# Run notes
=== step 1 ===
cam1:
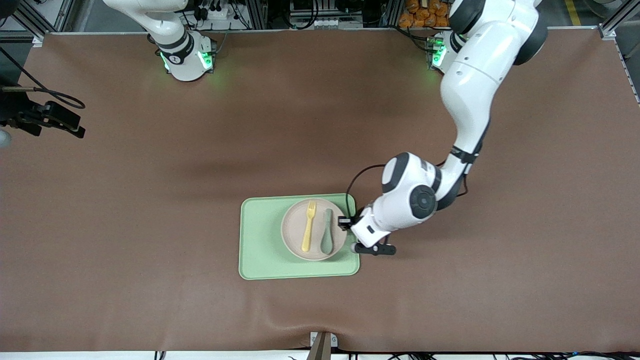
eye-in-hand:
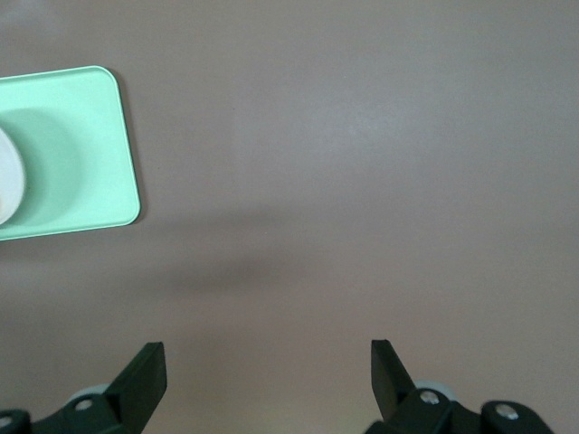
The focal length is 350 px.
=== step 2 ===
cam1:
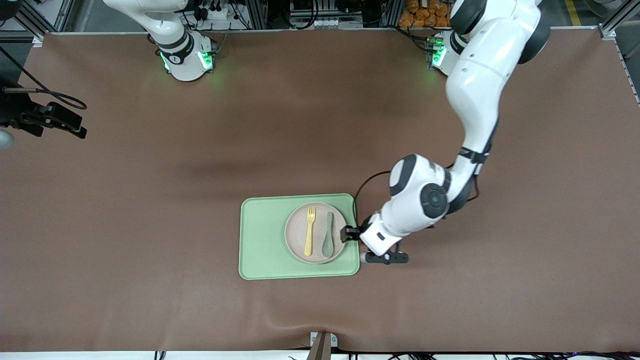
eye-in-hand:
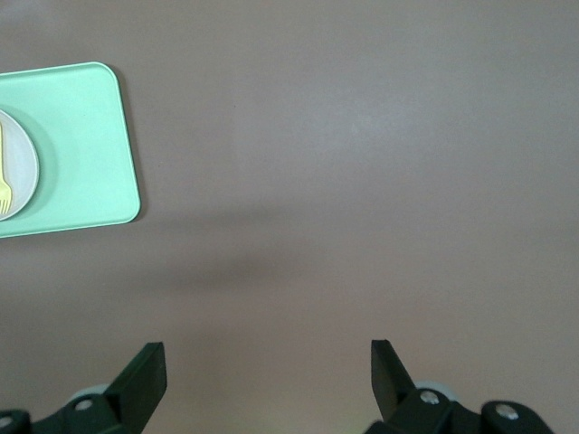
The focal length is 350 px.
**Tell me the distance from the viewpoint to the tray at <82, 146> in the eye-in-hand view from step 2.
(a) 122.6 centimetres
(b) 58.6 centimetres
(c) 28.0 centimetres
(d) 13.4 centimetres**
b

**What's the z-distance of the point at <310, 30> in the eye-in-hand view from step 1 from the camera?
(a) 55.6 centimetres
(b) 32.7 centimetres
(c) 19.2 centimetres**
a

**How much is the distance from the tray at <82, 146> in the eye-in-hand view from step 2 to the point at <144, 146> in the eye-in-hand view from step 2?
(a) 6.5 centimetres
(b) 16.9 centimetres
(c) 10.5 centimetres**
c

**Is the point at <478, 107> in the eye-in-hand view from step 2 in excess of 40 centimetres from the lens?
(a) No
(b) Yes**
b

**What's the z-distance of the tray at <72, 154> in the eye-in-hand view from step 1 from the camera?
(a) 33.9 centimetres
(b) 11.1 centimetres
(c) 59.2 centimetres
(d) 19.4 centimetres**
c

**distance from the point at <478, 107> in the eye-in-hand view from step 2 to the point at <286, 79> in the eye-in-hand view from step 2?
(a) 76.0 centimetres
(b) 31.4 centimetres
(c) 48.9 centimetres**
b

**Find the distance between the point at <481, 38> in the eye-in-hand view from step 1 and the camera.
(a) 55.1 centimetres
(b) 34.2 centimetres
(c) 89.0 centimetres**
a

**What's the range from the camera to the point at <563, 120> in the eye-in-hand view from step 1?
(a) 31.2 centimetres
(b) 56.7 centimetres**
b

